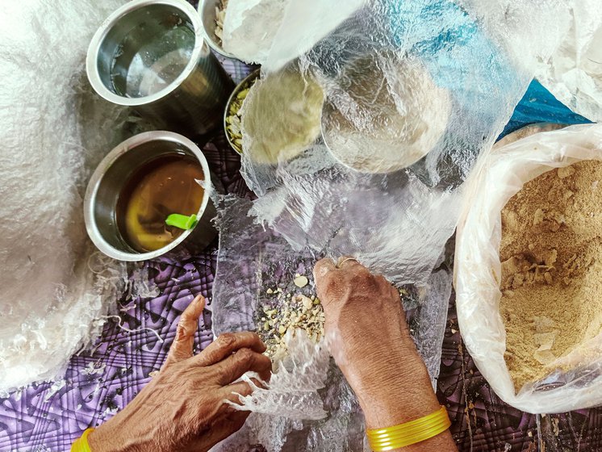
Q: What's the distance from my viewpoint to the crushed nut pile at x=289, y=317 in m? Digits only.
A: 0.560
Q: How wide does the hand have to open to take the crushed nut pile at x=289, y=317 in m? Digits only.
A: 0.072
